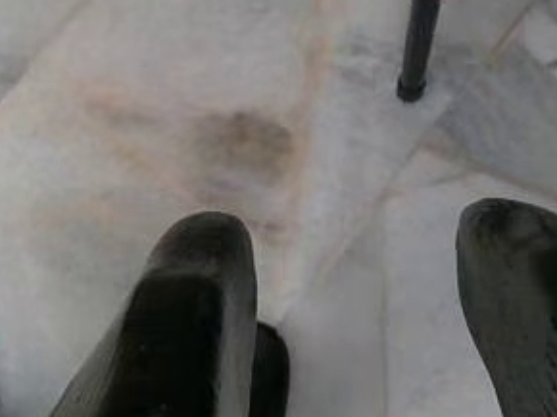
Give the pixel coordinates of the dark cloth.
I don't see a dark cloth.
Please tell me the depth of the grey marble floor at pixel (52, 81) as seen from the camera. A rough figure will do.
Around 69 cm.
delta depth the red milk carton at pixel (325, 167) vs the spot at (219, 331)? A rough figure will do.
I can't see the red milk carton here.
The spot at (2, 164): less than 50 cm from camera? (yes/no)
No.
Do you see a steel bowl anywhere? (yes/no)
No.
